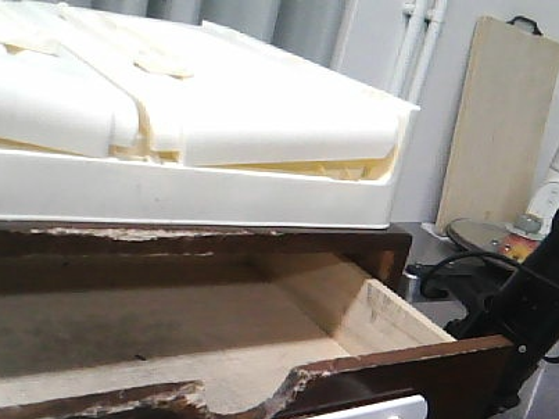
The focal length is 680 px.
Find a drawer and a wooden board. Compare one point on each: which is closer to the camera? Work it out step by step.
Drawer: at (67, 347), depth: about 35.4 cm
Wooden board: at (513, 63), depth: about 109.4 cm
Comparison: 35.4 < 109.4
Closer: drawer
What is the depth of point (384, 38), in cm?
99.9
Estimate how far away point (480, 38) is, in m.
1.022
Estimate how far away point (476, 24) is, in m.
1.032
